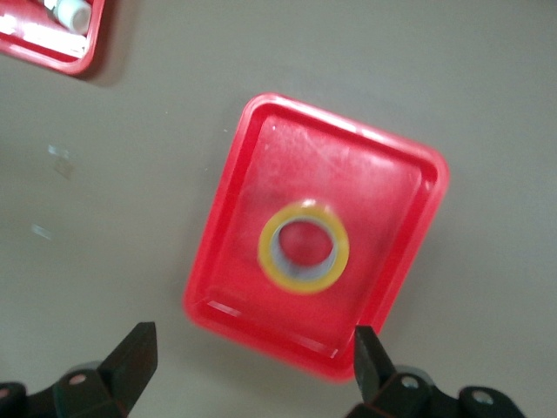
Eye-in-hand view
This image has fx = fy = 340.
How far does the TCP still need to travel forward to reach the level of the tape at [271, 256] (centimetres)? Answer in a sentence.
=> Looking down the gripper's axis, the fingertips are behind the tape at [271, 256] by 29.0 centimeters.
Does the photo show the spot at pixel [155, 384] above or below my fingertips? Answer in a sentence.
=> The spot at pixel [155, 384] appears below the fingertips in the photo.
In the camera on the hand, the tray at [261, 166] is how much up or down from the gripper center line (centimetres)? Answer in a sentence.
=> The end-effector-frame vertical offset from the gripper line to the tray at [261, 166] comes out to 8.4 centimeters up.
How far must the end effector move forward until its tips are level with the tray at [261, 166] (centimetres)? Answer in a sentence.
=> The forward distance from the fingertips along the approach axis to the tray at [261, 166] is 30.1 centimeters.
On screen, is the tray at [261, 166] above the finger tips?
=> Yes.
